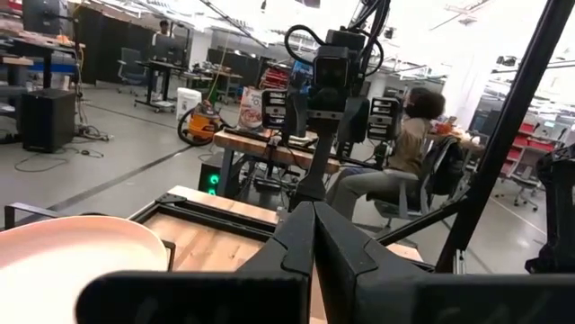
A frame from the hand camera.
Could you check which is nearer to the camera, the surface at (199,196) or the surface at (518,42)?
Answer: Out of the surface at (199,196) and the surface at (518,42), closest to the camera is the surface at (199,196).
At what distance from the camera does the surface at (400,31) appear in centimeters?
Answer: Along the camera's viewing axis, the surface at (400,31) is 481 cm out.
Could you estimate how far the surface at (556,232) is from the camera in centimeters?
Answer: From the viewpoint of this photo, the surface at (556,232) is 71 cm away.
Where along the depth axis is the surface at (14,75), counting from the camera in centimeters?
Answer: The z-distance from the camera to the surface at (14,75) is 316 cm.
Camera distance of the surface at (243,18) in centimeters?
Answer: Seen from the camera, the surface at (243,18) lies at a depth of 512 cm.
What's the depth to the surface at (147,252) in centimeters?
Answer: The surface at (147,252) has a depth from the camera of 31 cm.
